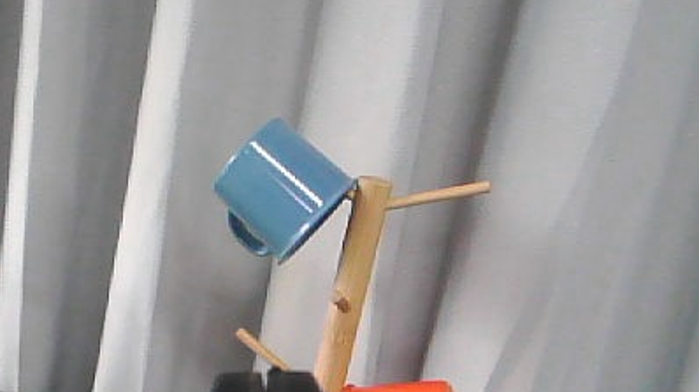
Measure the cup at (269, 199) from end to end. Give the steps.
Physical span ≈ 8.4 cm
Edge pixels: (237, 238), (314, 146)
Apparent span = √((314 − 237)² + (238 − 146)²) = 120 px
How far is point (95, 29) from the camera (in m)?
0.703
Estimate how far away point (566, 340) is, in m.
0.624
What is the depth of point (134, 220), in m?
0.697
